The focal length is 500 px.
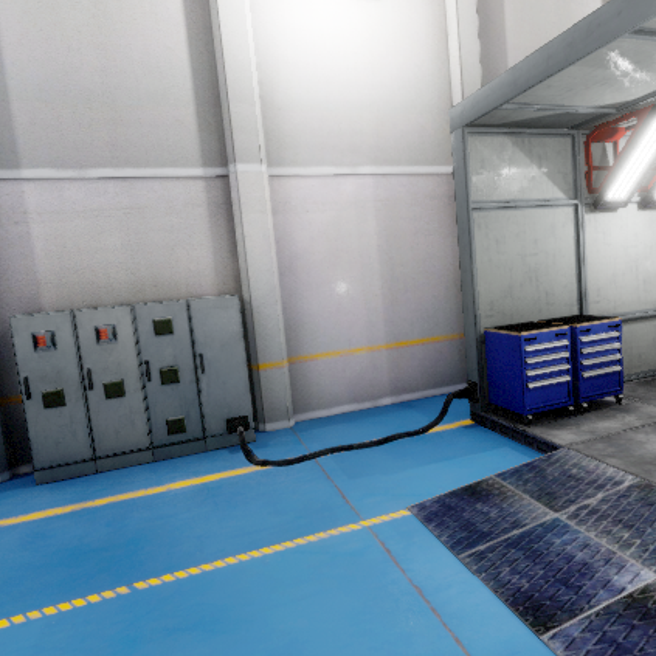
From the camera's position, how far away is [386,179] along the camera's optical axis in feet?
27.7

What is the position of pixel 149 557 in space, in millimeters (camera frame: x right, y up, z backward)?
(-1557, -2047, -4621)

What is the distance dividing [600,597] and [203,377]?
5529mm

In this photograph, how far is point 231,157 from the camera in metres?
7.57

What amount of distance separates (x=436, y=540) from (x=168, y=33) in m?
7.60

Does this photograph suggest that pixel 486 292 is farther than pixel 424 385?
No

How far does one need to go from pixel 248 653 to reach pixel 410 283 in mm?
6472

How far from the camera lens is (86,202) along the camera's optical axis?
24.0 ft

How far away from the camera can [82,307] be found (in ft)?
24.3

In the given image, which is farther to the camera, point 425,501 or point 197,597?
point 425,501

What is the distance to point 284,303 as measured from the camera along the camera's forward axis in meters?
8.14

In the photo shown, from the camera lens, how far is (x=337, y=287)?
835 cm

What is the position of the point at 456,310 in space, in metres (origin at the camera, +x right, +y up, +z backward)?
(2.42, 0.31, -9.00)

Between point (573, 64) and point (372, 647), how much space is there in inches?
208

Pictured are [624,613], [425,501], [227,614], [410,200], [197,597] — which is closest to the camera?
[624,613]

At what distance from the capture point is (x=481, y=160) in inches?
266

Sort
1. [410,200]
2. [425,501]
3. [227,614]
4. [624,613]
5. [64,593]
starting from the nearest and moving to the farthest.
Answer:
[624,613] → [227,614] → [64,593] → [425,501] → [410,200]

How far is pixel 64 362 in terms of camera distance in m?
6.78

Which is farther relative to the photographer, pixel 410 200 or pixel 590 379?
pixel 410 200

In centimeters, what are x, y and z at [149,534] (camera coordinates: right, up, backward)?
(-171, -202, -506)

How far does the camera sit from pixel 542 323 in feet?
22.0

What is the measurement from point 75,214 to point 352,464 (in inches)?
202

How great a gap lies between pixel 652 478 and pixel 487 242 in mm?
3695
